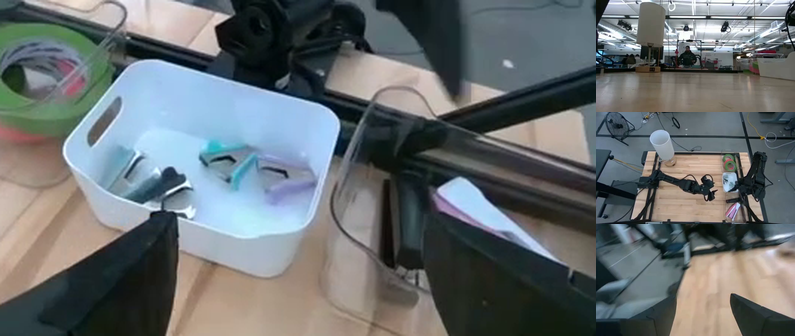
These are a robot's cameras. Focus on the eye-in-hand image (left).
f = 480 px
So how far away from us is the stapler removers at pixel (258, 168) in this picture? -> From the lens, the stapler removers at pixel (258, 168) is about 44.8 cm away.
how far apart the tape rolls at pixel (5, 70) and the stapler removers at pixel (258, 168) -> The straight-line distance between the tape rolls at pixel (5, 70) and the stapler removers at pixel (258, 168) is 25.0 cm.
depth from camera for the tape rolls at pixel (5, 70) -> The tape rolls at pixel (5, 70) sits 42.0 cm from the camera.
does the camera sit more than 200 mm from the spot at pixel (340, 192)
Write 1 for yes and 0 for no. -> 1
